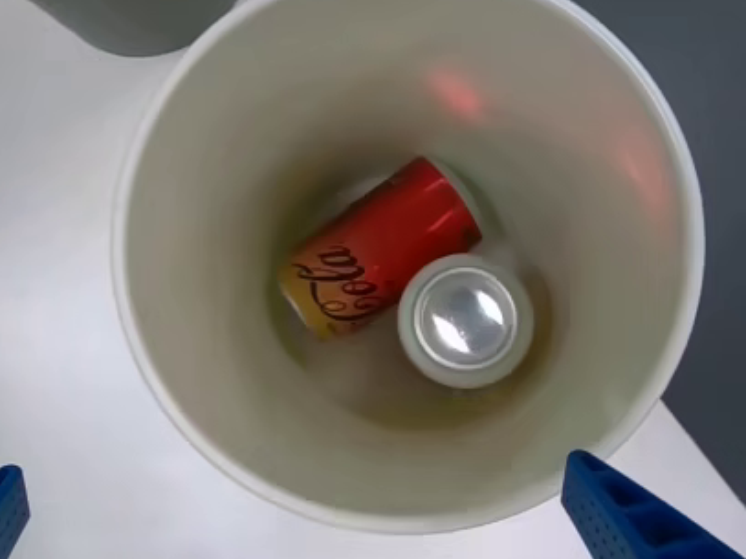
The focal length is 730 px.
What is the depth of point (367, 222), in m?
0.425
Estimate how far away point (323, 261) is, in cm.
42.5
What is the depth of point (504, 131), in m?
0.349
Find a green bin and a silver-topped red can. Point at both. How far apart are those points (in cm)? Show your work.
Green bin: pixel (327, 76), depth ≈ 32.9 cm
Silver-topped red can: pixel (460, 314), depth ≈ 35.4 cm
Gap in the image plane ≈ 12.9 cm
Depth gap = 35.4 − 32.9 = 2.5 cm
Distance = √(gap in the image plane² + depth gap²) = √(12.9² + 2.5²) = 13.1 cm
